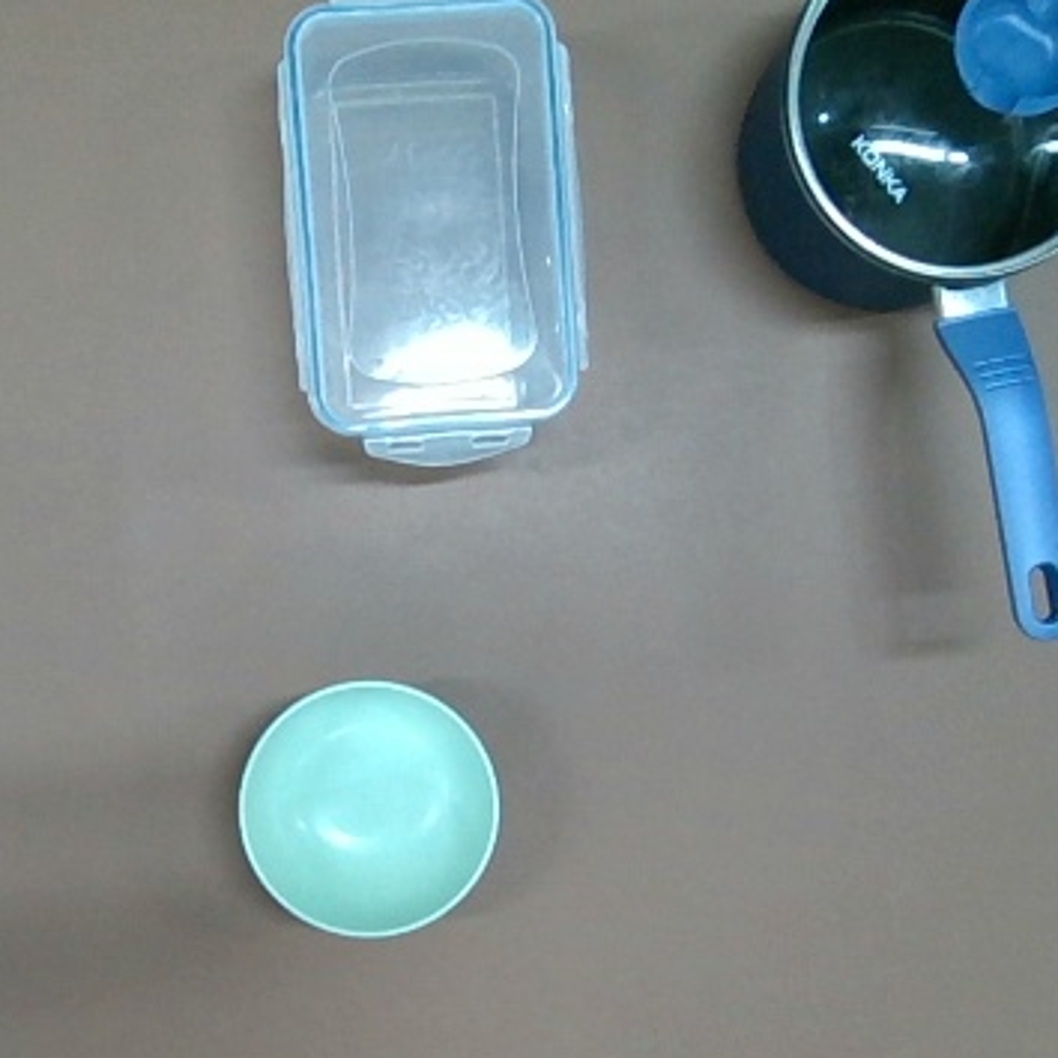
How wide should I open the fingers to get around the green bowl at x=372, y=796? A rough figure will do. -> The width of the green bowl at x=372, y=796 is 0.14 m.
